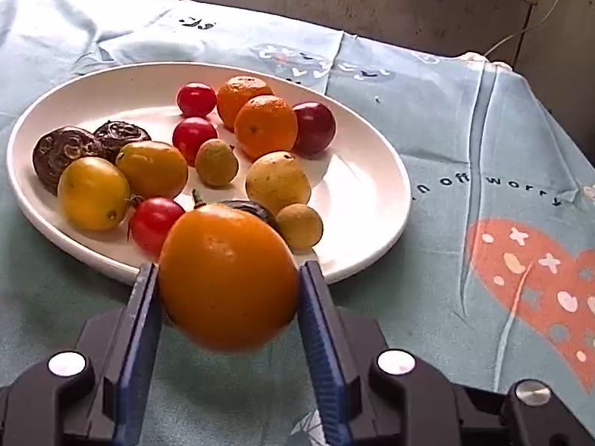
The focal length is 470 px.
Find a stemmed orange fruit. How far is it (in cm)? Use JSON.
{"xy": [230, 278], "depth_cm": 10.4}
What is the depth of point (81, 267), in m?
0.228
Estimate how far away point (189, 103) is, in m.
0.364
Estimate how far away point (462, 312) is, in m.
0.220
